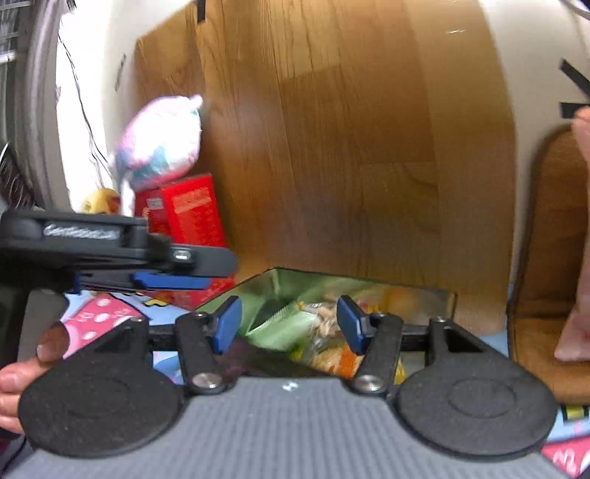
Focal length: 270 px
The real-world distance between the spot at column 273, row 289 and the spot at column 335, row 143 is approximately 18 cm.
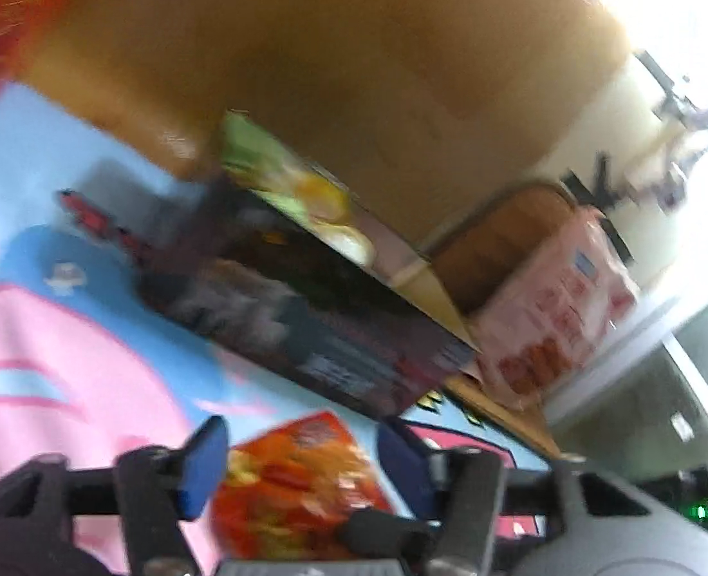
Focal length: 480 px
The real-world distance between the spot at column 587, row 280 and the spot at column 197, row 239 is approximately 42 cm.
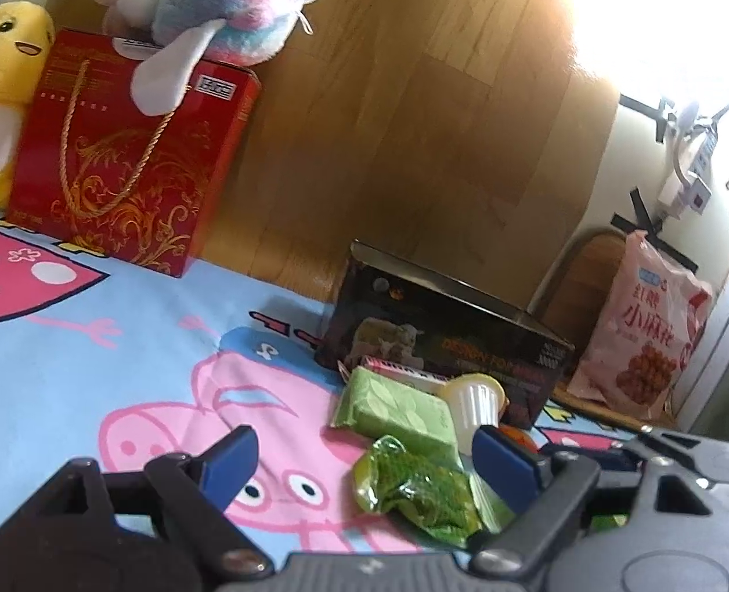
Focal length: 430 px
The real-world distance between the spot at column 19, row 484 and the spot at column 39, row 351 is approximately 10 cm.
